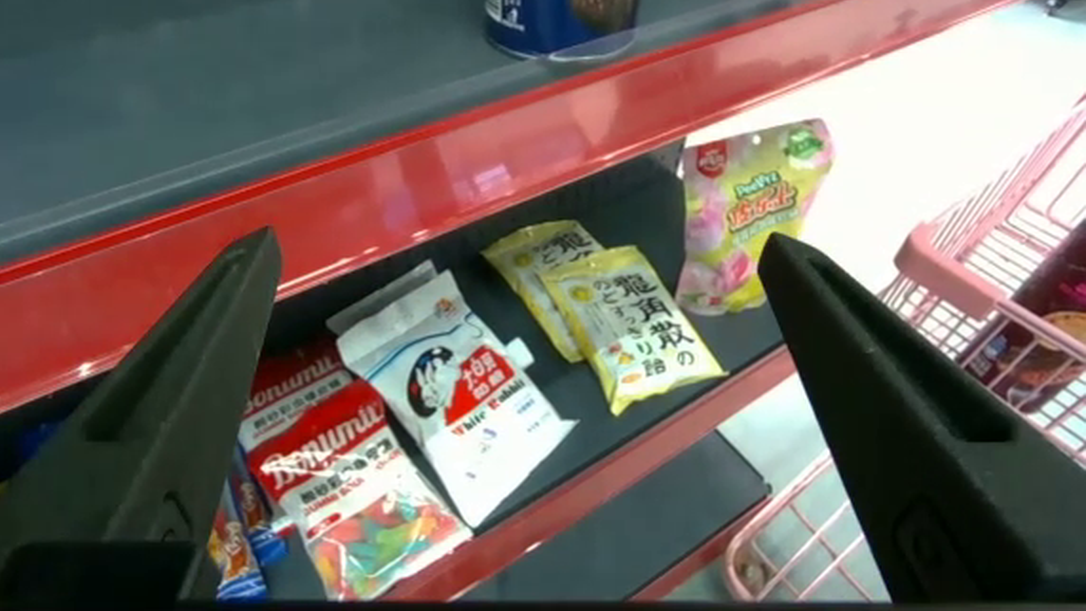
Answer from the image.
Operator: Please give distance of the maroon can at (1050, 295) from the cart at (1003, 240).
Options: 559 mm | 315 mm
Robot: 315 mm
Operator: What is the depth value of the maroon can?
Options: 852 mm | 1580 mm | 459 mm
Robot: 459 mm
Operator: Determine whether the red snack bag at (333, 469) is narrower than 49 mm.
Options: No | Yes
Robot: No
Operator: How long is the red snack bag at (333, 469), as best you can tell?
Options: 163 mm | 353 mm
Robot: 163 mm
